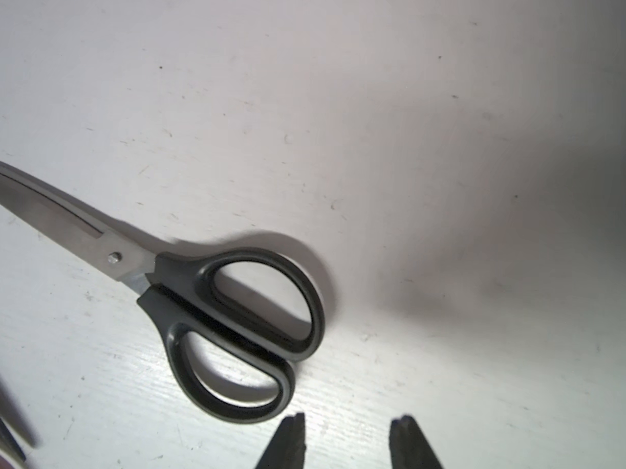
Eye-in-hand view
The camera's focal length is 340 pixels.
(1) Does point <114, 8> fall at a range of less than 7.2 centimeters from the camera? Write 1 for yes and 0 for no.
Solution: 0
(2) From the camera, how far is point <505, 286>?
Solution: 13.4 centimeters
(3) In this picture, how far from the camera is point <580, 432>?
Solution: 13.4 centimeters
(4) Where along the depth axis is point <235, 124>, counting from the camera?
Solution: 14.2 centimeters
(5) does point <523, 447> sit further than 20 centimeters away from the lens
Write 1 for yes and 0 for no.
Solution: 0
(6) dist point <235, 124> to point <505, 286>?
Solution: 12.6 centimeters
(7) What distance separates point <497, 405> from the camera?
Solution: 13.7 centimeters
